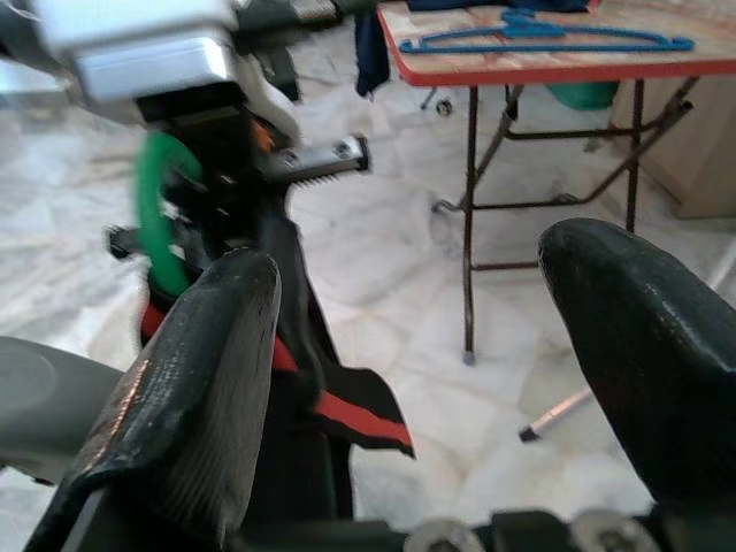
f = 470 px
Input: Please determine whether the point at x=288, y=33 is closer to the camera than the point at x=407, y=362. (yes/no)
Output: Yes
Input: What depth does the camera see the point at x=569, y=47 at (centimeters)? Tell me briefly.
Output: Around 64.0cm.
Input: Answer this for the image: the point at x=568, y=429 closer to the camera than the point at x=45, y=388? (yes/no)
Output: No
